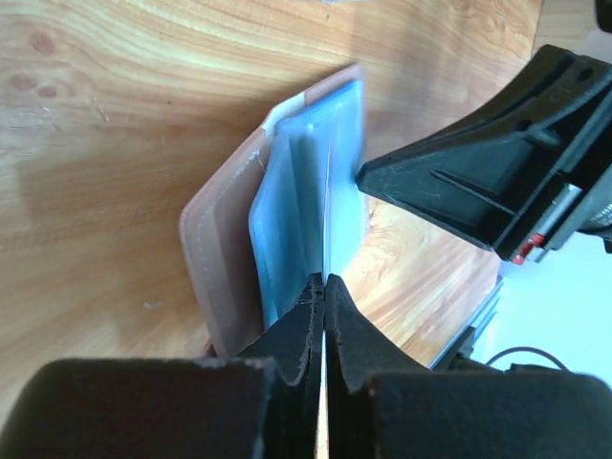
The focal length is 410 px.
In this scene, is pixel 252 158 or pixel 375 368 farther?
pixel 252 158

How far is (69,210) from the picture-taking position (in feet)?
0.390

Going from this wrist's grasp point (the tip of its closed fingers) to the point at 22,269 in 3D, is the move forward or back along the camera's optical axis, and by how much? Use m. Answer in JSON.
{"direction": "back", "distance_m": 0.036}

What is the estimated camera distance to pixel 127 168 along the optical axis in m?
0.129

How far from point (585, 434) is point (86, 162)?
12.7 cm

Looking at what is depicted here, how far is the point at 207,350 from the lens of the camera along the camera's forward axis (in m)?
0.175

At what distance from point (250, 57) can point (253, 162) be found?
43mm

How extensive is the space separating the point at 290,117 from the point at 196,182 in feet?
0.155

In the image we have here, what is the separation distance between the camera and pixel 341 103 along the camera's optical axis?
19.1cm

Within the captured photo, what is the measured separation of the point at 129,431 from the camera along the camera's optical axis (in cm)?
3.0

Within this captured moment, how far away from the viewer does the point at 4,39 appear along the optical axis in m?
0.099

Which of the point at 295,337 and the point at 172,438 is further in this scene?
the point at 295,337

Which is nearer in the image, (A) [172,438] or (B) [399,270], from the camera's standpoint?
(A) [172,438]

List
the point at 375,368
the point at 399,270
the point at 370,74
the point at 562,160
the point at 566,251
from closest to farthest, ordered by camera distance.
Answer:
the point at 375,368 < the point at 562,160 < the point at 370,74 < the point at 399,270 < the point at 566,251

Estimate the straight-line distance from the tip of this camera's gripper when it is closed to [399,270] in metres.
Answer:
0.192

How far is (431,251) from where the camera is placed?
38.4cm

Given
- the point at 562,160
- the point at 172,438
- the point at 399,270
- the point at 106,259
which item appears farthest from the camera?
the point at 399,270

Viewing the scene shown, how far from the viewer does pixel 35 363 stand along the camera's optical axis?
121 millimetres

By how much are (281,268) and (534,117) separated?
0.137 meters

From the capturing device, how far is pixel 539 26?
0.523 m

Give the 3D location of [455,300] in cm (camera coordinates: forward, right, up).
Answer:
(50.3, 18.6, -8.9)

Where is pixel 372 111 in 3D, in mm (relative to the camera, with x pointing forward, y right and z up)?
(238, 39, 68)

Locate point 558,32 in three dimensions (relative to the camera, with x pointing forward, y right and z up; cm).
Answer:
(51.2, 32.5, 25.3)

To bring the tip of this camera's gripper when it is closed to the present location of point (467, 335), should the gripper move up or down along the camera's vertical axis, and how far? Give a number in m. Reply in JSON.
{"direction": "down", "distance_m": 0.131}

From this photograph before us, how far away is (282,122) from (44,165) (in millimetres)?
83

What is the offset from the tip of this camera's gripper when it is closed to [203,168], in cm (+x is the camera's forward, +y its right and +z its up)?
(0.3, -4.4, 4.1)

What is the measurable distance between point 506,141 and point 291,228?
11.4cm
